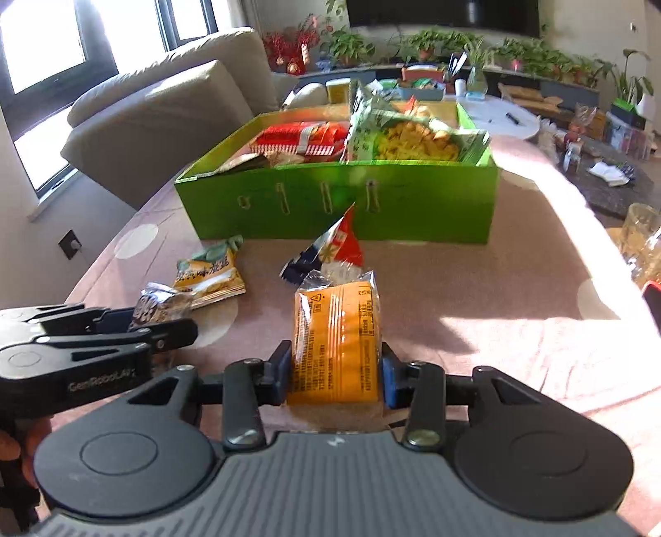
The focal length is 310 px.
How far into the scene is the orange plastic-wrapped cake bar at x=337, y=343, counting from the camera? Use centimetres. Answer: 12 cm
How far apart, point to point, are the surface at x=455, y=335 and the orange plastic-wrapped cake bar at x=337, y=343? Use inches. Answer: 4 in
